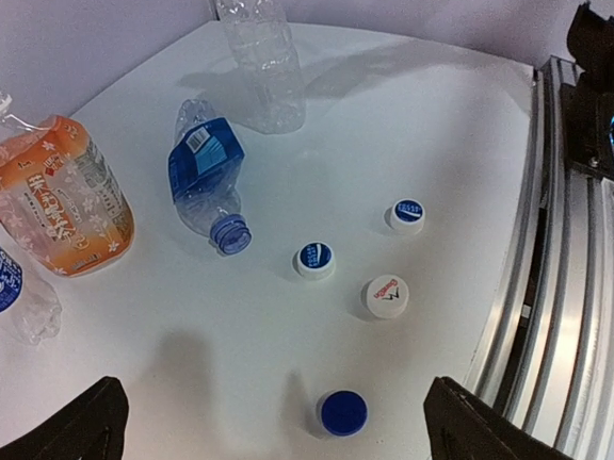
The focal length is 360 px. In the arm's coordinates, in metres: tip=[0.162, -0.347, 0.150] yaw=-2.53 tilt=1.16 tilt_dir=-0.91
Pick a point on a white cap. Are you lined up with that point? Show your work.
White cap: pixel (387, 296)
Going straight down, the gripper lands at: (301, 447)
Offset right in the picture ≈ 0.066 m
Offset up in the picture ≈ 0.101 m
Picture right, in the arm's axes = (cos(yaw), sin(yaw)) = (cos(-2.53), sin(-2.53)) = (-0.819, -0.574)
Picture up, in the arm's axes = (-sin(yaw), cos(yaw)) = (0.574, -0.819)
Move = offset right × picture right + offset up × picture up = 0.066 × (-0.819, -0.574) + 0.101 × (0.574, -0.819) = (0.004, -0.121) m
New position = tip + move = (0.162, -0.347) + (0.004, -0.121) = (0.166, -0.468) m
Distance to move = √(0.004² + (-0.121)²) = 0.121 m
Lined up (within 0.02 m)? 0.121 ≥ 0.02, so no
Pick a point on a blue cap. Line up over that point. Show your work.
Blue cap: pixel (344, 408)
Going straight down, the gripper lands at: (301, 447)
Offset right in the picture ≈ 0.029 m
Offset up in the picture ≈ 0.025 m
Picture right, in the arm's axes = (cos(yaw), sin(yaw)) = (cos(-2.53), sin(-2.53)) = (-0.819, -0.574)
Picture up, in the arm's axes = (-sin(yaw), cos(yaw)) = (0.574, -0.819)
Move = offset right × picture right + offset up × picture up = 0.029 × (-0.819, -0.574) + 0.025 × (0.574, -0.819) = (-0.009, -0.037) m
New position = tip + move = (0.162, -0.347) + (-0.009, -0.037) = (0.153, -0.384) m
Distance to move = √((-0.009)² + (-0.037)²) = 0.038 m
Lined up before moving (within 0.02 m)? 0.038 ≥ 0.02, so no
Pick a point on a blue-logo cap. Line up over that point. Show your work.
Blue-logo cap: pixel (316, 255)
Going straight down, the gripper lands at: (301, 447)
Offset right in the picture ≈ 0.016 m
Offset up in the picture ≈ 0.143 m
Picture right, in the arm's axes = (cos(yaw), sin(yaw)) = (cos(-2.53), sin(-2.53)) = (-0.819, -0.574)
Picture up, in the arm's axes = (-sin(yaw), cos(yaw)) = (0.574, -0.819)
Move = offset right × picture right + offset up × picture up = 0.016 × (-0.819, -0.574) + 0.143 × (0.574, -0.819) = (0.069, -0.126) m
New position = tip + move = (0.162, -0.347) + (0.069, -0.126) = (0.231, -0.473) m
Distance to move = √(0.069² + (-0.126)²) = 0.144 m
Lined up before moving (within 0.02 m)? 0.144 ≥ 0.02, so no
